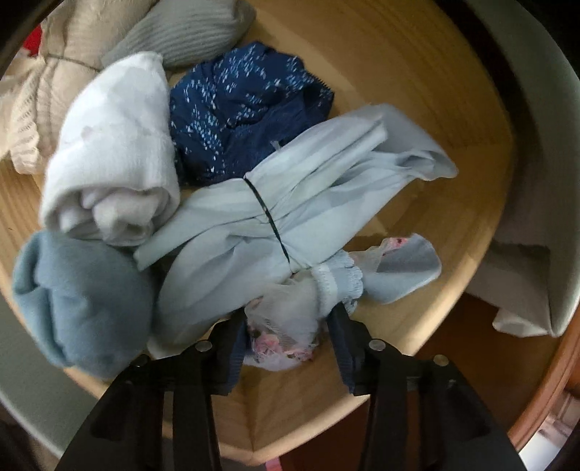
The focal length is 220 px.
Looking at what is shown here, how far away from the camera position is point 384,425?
0.130 feet

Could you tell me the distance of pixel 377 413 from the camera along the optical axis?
0.045 meters

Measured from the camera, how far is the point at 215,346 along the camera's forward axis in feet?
0.244

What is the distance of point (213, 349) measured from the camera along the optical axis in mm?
72

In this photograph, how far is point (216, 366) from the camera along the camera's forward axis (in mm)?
67

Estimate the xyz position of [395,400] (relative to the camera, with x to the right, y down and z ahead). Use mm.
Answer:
(33, 45, 48)

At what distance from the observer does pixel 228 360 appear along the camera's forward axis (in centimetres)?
6.9

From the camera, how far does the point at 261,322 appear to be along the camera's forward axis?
91 millimetres

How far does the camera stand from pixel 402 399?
48 millimetres

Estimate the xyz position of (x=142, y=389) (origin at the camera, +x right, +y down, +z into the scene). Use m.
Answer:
(-0.046, 0.046, 0.051)

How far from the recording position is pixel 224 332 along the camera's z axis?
0.082m
